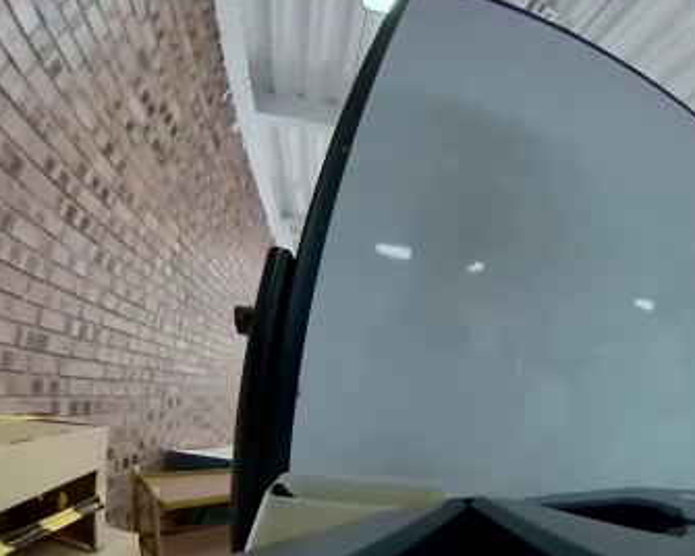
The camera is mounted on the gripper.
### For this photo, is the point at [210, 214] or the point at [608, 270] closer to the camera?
point at [608, 270]

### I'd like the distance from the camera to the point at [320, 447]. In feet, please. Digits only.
0.7

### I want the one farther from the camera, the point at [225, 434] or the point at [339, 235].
point at [225, 434]

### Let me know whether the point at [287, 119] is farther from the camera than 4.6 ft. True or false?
true

